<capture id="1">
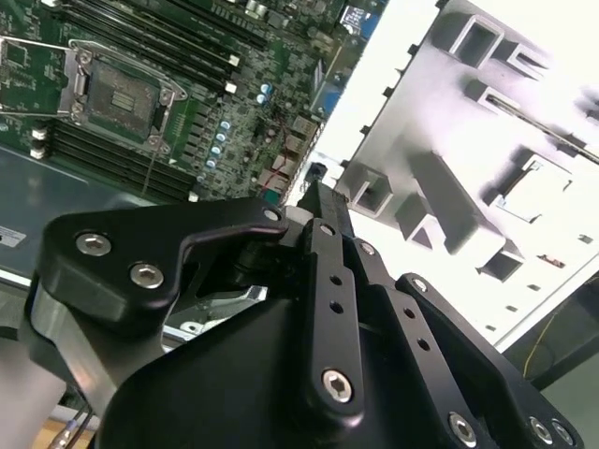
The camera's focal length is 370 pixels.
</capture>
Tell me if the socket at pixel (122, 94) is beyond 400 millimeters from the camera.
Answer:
No
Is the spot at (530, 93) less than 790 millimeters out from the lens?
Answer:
Yes
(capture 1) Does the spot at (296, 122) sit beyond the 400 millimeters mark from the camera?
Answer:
No
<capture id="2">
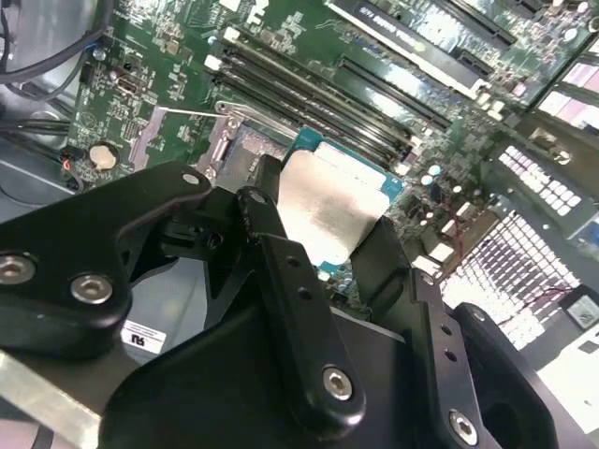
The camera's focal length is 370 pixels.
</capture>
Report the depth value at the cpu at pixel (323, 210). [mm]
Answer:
Around 143 millimeters
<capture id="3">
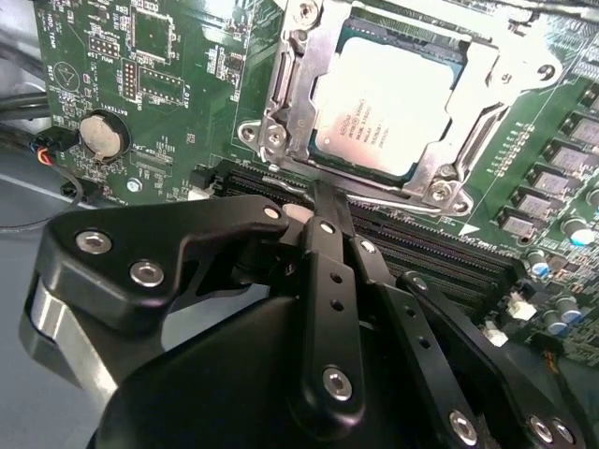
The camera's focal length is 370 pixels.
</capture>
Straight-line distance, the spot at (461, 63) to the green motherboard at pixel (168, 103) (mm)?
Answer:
Around 116 millimeters
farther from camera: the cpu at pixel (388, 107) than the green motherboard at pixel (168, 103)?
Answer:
No
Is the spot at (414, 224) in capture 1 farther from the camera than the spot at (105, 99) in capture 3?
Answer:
Yes
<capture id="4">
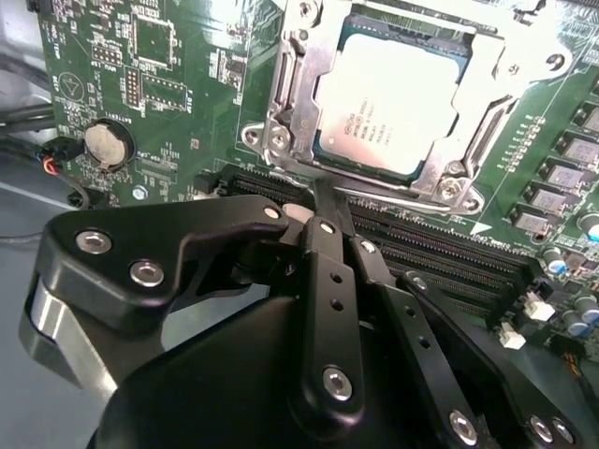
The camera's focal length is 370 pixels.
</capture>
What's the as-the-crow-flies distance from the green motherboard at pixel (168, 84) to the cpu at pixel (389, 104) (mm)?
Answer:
Around 90 millimeters
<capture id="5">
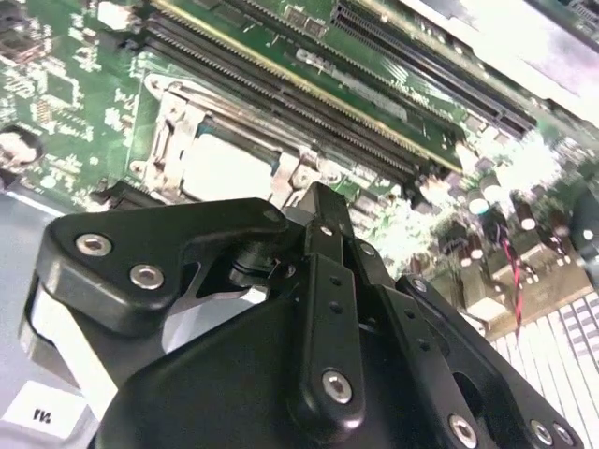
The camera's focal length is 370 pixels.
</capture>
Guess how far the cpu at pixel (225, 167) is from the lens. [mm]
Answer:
Around 189 millimeters
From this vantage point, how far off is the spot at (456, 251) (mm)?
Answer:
Around 196 millimeters
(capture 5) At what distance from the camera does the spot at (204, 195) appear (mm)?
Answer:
Around 204 millimeters
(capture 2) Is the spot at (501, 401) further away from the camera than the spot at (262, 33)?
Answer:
No
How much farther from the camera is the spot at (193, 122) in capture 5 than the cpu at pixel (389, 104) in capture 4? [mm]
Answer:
45 millimeters
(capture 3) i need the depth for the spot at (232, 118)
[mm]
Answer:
Around 156 millimeters
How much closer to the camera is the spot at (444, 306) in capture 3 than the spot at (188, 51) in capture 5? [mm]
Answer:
50 millimeters
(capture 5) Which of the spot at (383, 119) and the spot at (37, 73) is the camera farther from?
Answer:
The spot at (37, 73)
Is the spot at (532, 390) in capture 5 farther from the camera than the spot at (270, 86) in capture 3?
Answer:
No
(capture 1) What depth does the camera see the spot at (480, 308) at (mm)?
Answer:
Around 472 millimeters
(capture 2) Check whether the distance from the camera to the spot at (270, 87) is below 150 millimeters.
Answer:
No
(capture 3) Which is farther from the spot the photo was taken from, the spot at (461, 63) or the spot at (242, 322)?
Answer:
The spot at (461, 63)
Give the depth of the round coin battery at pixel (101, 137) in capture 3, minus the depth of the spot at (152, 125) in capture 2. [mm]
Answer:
-53 millimeters
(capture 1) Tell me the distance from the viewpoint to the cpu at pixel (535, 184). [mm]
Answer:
Around 357 millimeters
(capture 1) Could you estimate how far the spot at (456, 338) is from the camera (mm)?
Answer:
Around 99 millimeters
